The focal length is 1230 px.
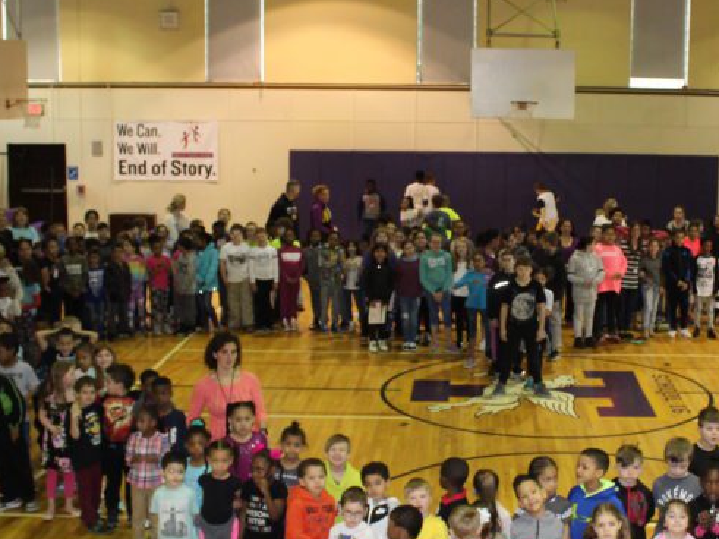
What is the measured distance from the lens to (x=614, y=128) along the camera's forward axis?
21150 millimetres

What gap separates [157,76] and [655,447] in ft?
43.4

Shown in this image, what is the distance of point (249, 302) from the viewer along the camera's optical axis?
16.3 m

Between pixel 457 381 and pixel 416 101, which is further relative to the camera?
pixel 416 101

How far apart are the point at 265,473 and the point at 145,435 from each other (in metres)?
1.45

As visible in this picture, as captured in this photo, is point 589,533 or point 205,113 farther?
point 205,113

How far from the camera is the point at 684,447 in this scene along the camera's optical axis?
723cm

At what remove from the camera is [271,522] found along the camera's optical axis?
7528mm

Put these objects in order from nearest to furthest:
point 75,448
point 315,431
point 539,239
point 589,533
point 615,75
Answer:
1. point 589,533
2. point 75,448
3. point 315,431
4. point 539,239
5. point 615,75

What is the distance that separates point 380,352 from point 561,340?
89.8 inches

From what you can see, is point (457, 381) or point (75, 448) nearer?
point (75, 448)

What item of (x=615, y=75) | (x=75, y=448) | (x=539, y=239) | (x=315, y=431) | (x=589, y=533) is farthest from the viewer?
(x=615, y=75)

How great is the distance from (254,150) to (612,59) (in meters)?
6.43

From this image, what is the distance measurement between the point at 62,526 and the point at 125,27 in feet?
44.9

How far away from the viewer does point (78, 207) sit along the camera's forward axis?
22.0 metres

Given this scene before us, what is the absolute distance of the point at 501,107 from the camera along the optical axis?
1902 centimetres

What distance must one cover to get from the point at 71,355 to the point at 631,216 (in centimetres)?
1305

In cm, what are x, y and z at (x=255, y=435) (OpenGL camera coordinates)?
(-70, -113, -845)

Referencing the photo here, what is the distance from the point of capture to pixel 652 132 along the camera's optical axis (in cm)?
2111

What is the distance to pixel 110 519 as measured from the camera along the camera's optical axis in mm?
9554

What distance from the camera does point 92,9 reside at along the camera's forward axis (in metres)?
21.8

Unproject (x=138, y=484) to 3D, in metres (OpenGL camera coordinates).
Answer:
(-1.53, -1.50, -8.74)

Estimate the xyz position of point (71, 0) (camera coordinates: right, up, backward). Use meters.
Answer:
(-4.93, 4.63, -21.84)
